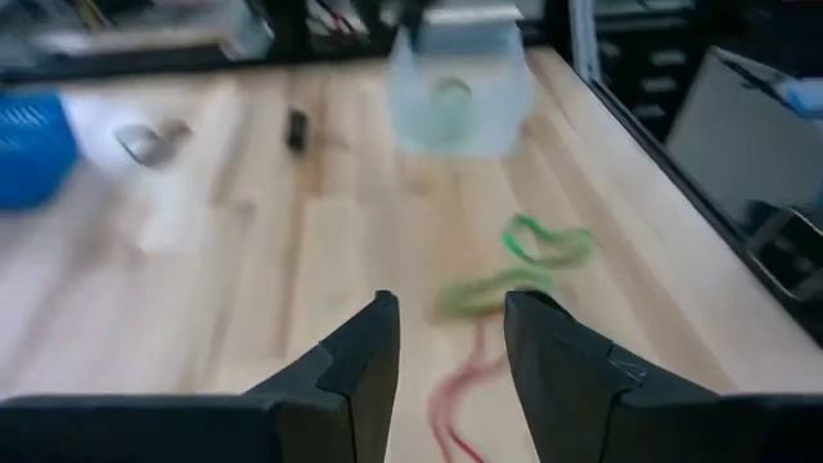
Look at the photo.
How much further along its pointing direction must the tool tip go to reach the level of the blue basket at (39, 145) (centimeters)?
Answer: 26.0 cm
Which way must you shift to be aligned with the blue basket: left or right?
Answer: left
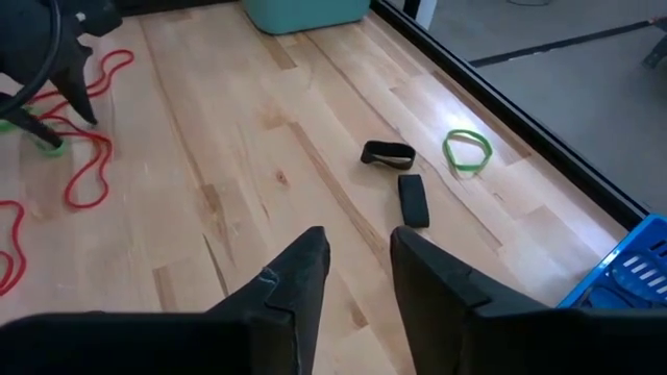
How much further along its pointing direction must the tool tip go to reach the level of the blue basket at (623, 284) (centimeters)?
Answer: 14.0 cm
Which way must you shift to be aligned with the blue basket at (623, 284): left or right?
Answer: right
